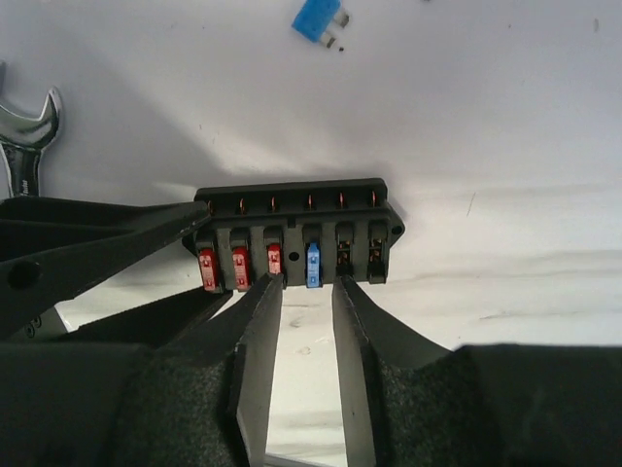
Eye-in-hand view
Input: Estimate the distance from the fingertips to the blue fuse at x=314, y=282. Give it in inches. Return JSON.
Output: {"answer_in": 1.2}
